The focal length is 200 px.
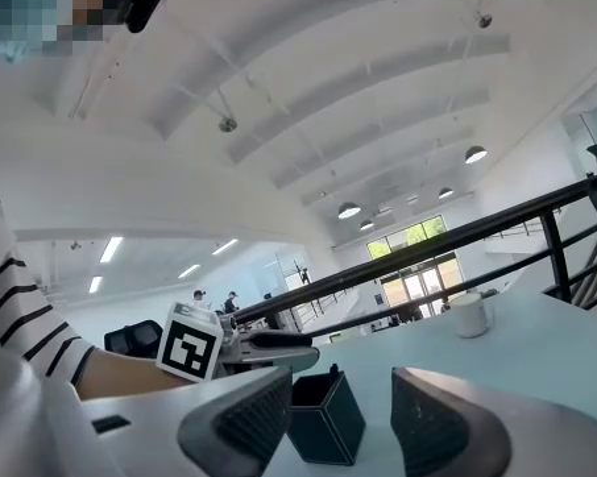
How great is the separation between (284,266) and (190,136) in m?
4.484

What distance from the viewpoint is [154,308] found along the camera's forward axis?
17.037ft

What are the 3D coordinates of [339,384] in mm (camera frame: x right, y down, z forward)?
(53, 215, 243)

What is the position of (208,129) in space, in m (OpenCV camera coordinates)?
(-1.514, -1.804, 3.146)

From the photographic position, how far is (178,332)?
191 millimetres

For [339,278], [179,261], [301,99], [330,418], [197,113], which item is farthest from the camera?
[179,261]

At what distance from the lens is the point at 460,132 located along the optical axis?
429.3 centimetres

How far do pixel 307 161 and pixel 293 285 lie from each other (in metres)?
3.722

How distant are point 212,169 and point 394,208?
5.521m

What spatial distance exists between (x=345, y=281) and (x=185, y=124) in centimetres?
336.2

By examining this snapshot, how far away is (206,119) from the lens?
2.906 m

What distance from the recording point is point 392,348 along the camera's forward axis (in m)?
0.501

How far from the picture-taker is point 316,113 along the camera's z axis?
11.525 ft

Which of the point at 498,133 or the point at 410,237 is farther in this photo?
the point at 410,237

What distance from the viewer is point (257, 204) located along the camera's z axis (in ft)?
15.514

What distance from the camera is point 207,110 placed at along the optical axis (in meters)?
2.745

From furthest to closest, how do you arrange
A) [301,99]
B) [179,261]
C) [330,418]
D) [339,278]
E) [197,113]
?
[179,261], [301,99], [197,113], [339,278], [330,418]

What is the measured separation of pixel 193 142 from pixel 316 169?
292.6 cm

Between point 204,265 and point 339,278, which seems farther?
point 204,265

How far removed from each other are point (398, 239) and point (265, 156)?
5.028 m

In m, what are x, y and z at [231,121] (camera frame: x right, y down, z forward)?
(-0.802, -1.346, 2.205)

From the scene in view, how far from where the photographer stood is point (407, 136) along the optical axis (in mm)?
4425

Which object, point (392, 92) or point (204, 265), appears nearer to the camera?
point (392, 92)
